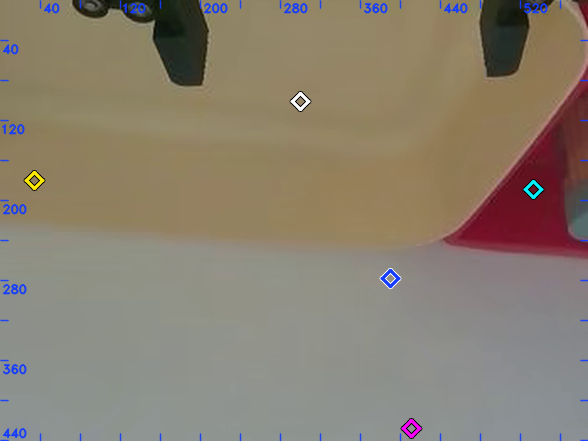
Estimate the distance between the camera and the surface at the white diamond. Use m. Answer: 0.376
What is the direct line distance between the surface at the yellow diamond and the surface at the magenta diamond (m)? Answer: 0.246
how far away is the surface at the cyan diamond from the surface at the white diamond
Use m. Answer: 0.176
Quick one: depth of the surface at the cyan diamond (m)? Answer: 0.437
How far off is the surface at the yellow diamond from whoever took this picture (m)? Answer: 0.372
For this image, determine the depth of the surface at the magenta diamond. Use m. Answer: 0.370
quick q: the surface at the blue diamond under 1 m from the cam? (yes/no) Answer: Yes
